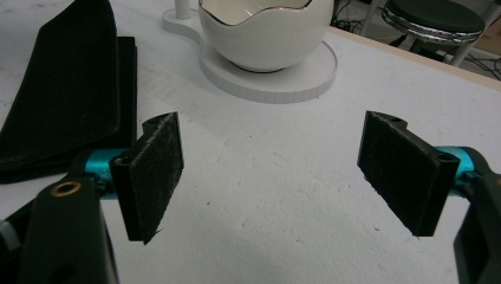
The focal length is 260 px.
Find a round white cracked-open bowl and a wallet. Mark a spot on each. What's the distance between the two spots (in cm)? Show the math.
Round white cracked-open bowl: at (264, 32), depth ≈ 21.8 cm
Wallet: at (72, 115), depth ≈ 20.3 cm
Difference across the image ≈ 16.9 cm
Depth difference = 21.8 - 20.3 = 1.5 cm
Straight-line distance = sqrt(difference across the image^2 + depth difference^2) = sqrt(16.9^2 + 1.5^2) = 17.0 cm
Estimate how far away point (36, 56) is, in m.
0.265
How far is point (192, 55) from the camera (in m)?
0.317
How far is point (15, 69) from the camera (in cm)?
27.0
